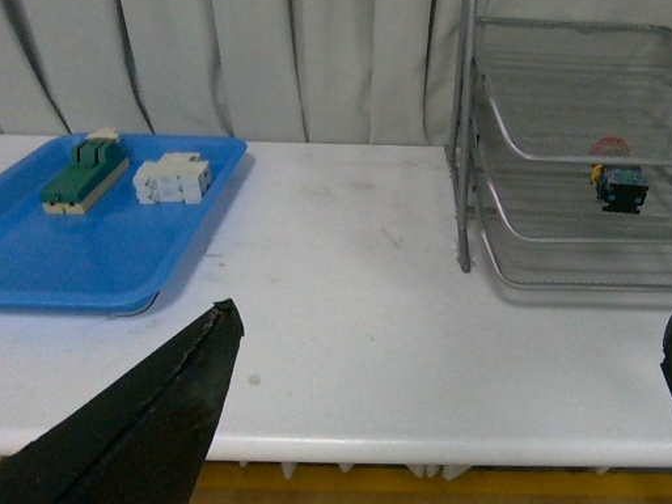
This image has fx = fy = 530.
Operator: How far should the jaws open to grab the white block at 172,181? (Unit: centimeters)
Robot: about 8.3 cm
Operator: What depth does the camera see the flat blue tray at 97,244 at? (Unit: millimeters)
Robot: about 539 mm
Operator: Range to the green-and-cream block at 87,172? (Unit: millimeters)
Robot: about 610 mm
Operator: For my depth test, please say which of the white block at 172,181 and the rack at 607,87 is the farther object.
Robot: the rack
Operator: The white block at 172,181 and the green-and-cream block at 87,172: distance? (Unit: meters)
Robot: about 0.116 m
